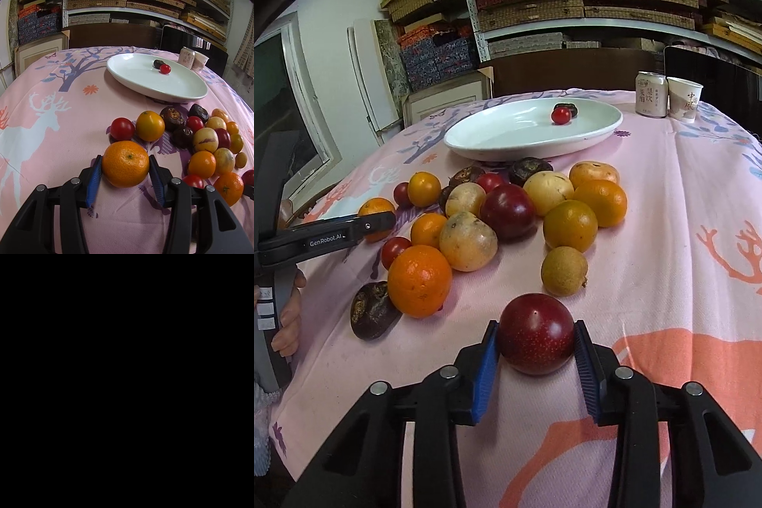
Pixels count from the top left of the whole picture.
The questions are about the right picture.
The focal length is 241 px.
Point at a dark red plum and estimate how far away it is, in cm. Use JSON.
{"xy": [536, 334], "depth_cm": 9.9}
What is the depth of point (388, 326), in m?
0.141
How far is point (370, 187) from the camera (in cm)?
30.9
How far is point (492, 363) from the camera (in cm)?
9.7
